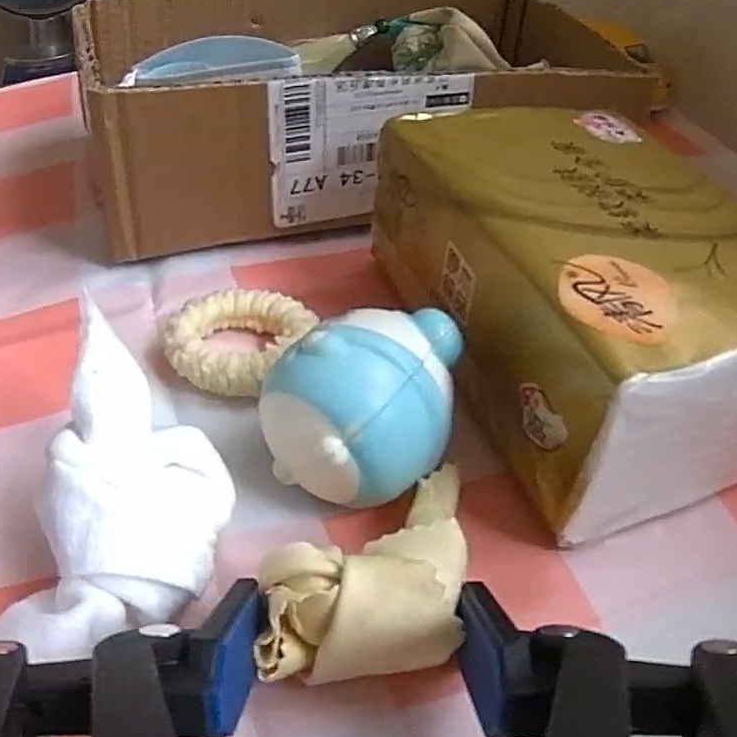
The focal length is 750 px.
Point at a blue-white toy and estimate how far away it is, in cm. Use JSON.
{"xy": [362, 415], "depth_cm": 16.4}
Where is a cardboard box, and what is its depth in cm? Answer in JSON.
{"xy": [192, 171], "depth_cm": 23.7}
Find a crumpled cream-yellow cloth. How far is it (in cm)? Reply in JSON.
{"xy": [362, 610], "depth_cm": 13.4}
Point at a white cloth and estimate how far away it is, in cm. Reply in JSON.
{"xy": [132, 490], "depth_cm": 15.2}
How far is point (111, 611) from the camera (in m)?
0.142
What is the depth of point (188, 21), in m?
0.313
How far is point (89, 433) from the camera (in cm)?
15.6
